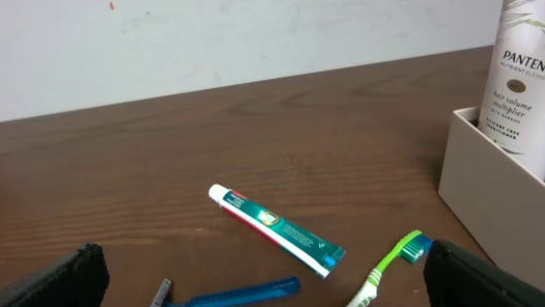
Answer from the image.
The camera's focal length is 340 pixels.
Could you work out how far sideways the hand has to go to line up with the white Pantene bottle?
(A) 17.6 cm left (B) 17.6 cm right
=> (B) 17.6 cm right
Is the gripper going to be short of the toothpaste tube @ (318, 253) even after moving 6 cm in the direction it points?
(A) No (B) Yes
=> (B) Yes
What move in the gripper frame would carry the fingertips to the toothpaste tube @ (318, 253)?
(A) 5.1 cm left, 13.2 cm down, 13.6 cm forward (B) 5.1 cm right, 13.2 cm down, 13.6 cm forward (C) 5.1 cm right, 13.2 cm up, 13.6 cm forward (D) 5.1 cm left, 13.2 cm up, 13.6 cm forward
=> (B) 5.1 cm right, 13.2 cm down, 13.6 cm forward
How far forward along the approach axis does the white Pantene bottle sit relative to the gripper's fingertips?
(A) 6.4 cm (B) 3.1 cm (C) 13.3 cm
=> (C) 13.3 cm
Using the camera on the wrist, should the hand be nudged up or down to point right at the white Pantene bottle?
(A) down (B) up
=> (B) up
